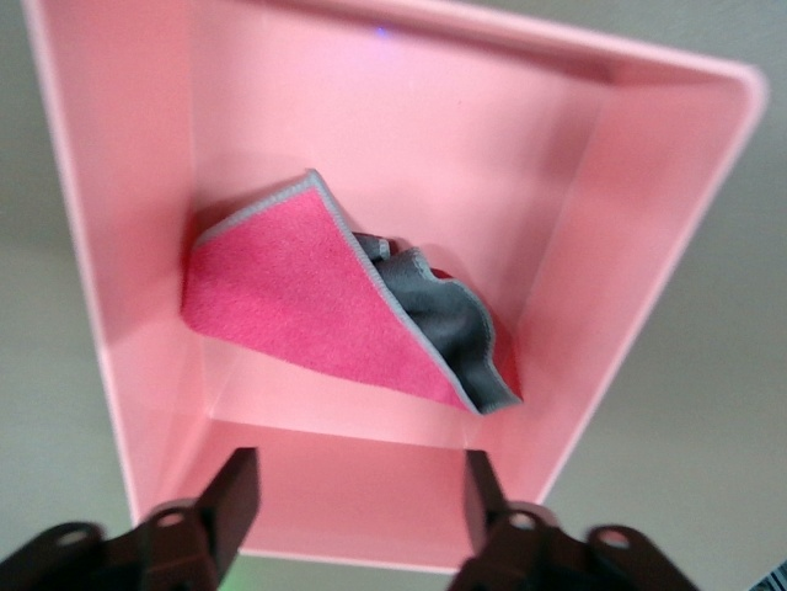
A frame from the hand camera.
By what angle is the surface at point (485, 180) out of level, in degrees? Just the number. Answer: 0
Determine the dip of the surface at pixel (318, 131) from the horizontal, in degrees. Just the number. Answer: 3
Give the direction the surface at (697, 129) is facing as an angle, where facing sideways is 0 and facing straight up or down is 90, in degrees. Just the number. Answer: 3
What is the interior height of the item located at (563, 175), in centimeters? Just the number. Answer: 10
